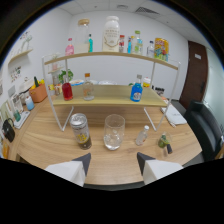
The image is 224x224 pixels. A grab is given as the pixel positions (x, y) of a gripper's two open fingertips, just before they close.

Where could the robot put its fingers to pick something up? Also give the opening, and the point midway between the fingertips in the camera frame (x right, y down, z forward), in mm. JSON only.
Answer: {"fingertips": [[68, 128], [90, 122]], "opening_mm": 75, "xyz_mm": [-104, 42, 265]}

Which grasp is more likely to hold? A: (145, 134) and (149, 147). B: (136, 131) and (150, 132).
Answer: B

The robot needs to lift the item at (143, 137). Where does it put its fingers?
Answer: [[136, 132], [151, 134]]

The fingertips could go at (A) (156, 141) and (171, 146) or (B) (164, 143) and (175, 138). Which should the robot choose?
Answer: A

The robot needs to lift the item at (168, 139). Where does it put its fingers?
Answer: [[156, 141], [172, 143]]

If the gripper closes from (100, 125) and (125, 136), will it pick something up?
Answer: Yes

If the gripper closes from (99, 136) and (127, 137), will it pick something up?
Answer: No

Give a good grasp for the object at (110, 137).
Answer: [[101, 126], [127, 128]]

